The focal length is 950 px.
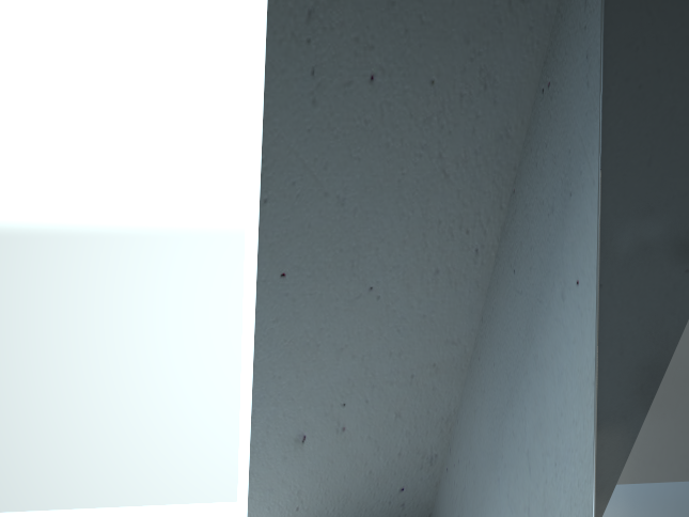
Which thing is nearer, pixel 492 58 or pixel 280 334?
pixel 492 58

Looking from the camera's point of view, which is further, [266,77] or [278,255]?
[278,255]

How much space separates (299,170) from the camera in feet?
5.19

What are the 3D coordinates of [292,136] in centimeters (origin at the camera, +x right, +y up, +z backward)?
(-8, 20, -154)

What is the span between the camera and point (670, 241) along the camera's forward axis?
1114 mm

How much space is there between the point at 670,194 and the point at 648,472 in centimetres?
34

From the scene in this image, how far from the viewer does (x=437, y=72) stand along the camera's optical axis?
1.50m

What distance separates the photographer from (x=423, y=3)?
4.70 feet

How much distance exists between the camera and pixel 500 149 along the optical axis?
5.28 feet

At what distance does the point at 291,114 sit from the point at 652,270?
0.63 meters

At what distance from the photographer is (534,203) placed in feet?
5.10

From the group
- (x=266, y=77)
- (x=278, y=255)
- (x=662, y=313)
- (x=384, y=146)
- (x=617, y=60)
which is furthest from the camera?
(x=278, y=255)

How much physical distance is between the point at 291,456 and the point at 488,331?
539mm

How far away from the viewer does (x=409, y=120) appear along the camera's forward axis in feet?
5.09

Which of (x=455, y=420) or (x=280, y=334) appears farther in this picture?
(x=455, y=420)

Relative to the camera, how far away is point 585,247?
135 cm

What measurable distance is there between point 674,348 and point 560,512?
17.5 inches

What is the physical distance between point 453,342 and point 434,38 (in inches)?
25.6

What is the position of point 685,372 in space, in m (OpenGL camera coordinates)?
(0.39, -0.13, -1.08)

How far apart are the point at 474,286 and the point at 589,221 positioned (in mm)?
474

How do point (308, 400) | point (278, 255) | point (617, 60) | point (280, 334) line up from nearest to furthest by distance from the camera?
point (617, 60)
point (278, 255)
point (280, 334)
point (308, 400)

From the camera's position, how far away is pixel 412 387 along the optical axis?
194cm

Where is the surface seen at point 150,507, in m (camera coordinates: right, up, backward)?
(-0.54, -0.69, -2.57)
